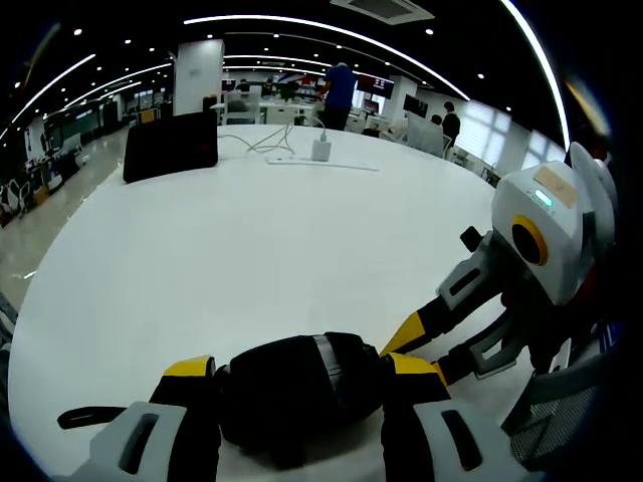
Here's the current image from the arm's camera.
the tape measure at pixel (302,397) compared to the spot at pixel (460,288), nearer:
The tape measure at pixel (302,397)
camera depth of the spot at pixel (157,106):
342 cm
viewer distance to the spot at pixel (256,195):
32 cm
